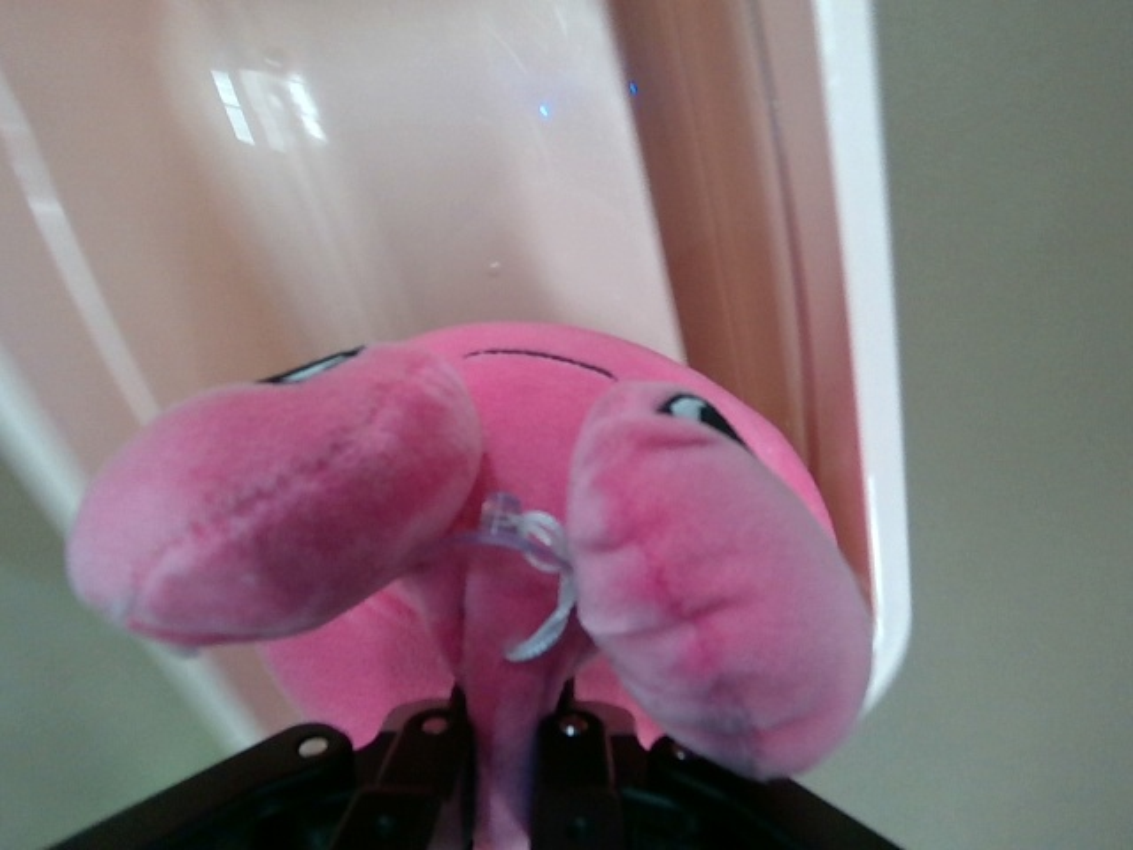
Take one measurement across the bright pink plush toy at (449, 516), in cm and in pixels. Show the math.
Real span ≈ 7.9 cm
Edge pixels: (403, 345), (527, 806)
Span in pixels = sqrt((527 - 403)^2 + (806 - 345)^2) = 477 px
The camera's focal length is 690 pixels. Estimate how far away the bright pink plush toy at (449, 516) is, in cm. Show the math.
Depth = focal length * real span / span in pixels = 690 * 7.9 / 477 = 11.4 cm
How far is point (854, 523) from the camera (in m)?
0.22
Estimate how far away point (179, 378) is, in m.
0.25
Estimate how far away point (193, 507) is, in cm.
8.4
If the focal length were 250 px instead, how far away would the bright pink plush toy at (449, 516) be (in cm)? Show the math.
Depth = focal length * real span / span in pixels = 250 * 7.9 / 477 = 4.1 cm
